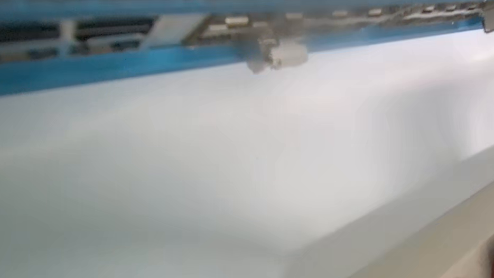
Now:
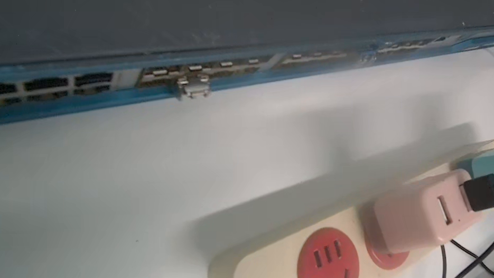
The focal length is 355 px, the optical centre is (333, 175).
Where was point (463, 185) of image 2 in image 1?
out of view
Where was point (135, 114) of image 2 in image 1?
[178, 91]
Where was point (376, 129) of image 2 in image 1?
[480, 117]
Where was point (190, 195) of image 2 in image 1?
[259, 225]
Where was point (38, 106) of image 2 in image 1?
out of view
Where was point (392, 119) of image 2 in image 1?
out of view
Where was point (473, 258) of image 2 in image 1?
out of view
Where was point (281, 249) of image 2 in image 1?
out of view
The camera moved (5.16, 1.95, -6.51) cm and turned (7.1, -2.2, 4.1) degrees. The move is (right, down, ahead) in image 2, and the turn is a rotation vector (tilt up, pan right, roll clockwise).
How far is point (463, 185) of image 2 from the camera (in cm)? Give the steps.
Same point in image 1: out of view, so can't triangulate
Depth ≈ 16.8 cm
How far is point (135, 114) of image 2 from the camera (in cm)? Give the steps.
Same point in image 1: (178, 91)
Lens distortion: small, but non-square pixels can throw off triangulation
Depth ≈ 15.9 cm
